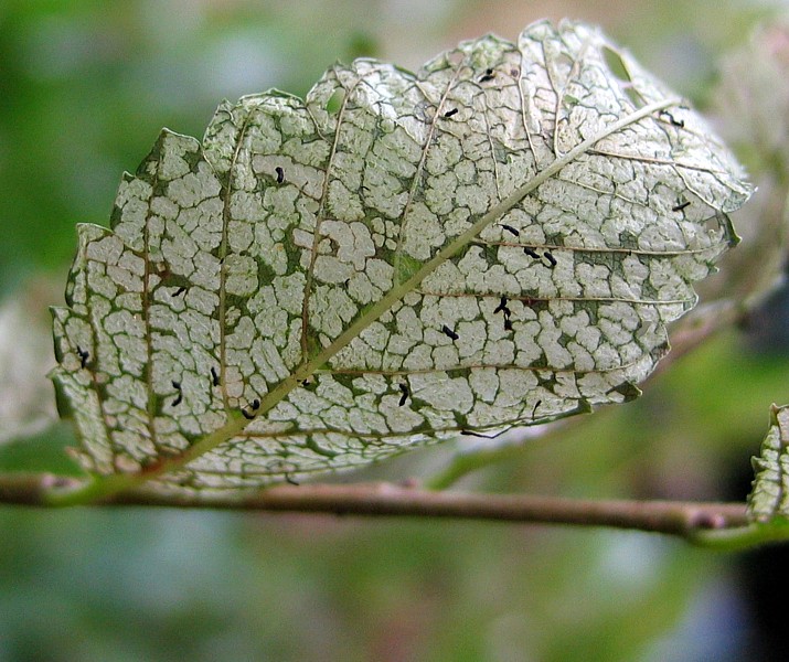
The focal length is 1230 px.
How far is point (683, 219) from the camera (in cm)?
7.9
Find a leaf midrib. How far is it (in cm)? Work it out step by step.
Position in the image: (368, 318)
Edge pixels: (72, 494), (672, 97)
Apparent size = √((672 − 72)² + (494 − 97)²) = 719 px
Real size ≈ 4.7 cm
Distance = focal length × real size ÷ apparent size = 1230 × 4.7 ÷ 719 = 8.0 cm
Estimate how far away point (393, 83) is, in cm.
8.0
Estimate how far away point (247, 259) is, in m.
0.080
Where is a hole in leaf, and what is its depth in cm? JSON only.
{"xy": [621, 75], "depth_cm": 11.6}
